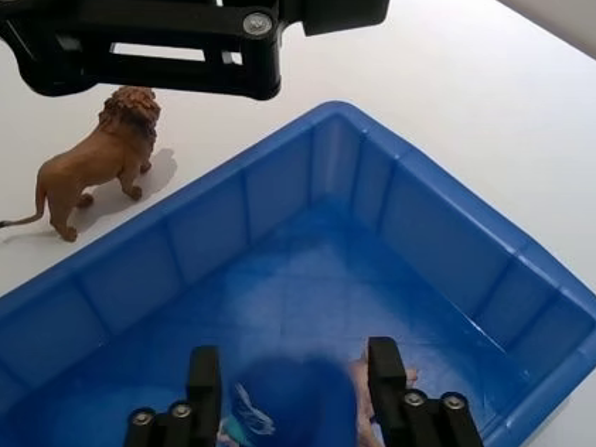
The counter at (x=507, y=96) is further than the blue box at (x=183, y=235) by how much in cm? A rough figure will do.
14 cm
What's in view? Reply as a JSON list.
["toy lion", "blue bin", "white surface", "black gripper", "pinkish object", "small teal and white object"]
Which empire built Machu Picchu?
The Inca Empire
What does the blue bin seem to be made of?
It seems to be made of plastic.
depth of the brown lion doll at (x=89, y=171)
Answer in cm. A rough figure will do.
31 cm
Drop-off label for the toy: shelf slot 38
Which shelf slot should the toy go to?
The toy should go to shelf slot 38.
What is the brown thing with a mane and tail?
It is a toy lion.
